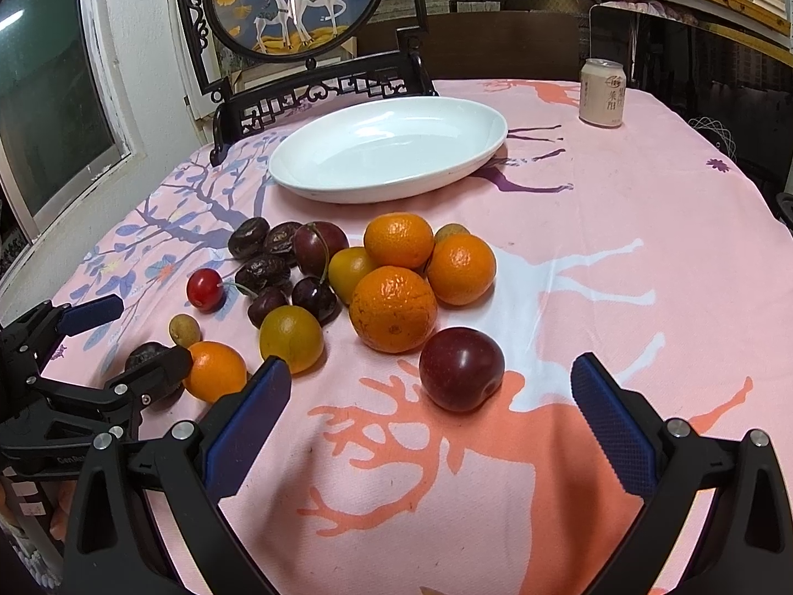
Seen from the camera, which is farther off, the white plate at [395, 148] or the glossy maroon plum-like fruit at [462, 362]?
Answer: The white plate.
Would you mind estimating how wide the glossy maroon plum-like fruit at [462, 362] is?
Answer: 4 cm.
If I drew a straight line from the white plate at [395, 148] to the glossy maroon plum-like fruit at [462, 362], how long would it be?
Answer: 29 cm.
